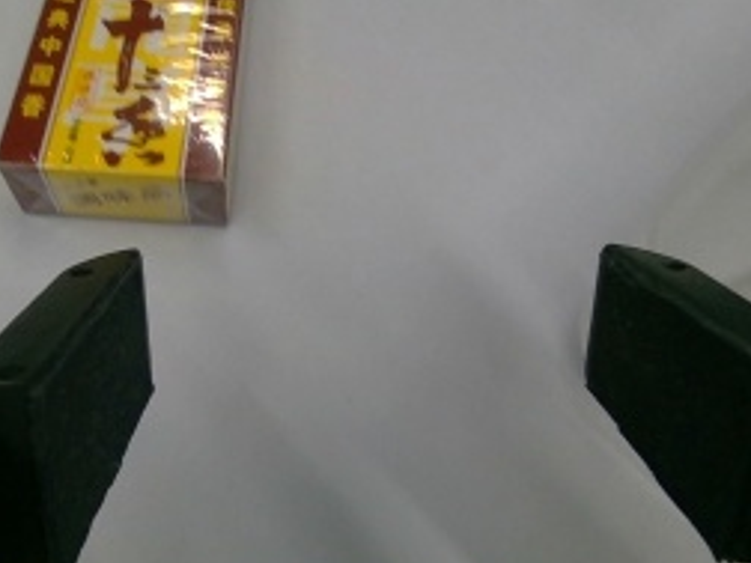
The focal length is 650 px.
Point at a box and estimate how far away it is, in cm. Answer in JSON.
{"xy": [117, 144], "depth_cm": 17.0}
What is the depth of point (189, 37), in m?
0.189
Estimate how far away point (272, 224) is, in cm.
18.9
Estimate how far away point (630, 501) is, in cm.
16.1
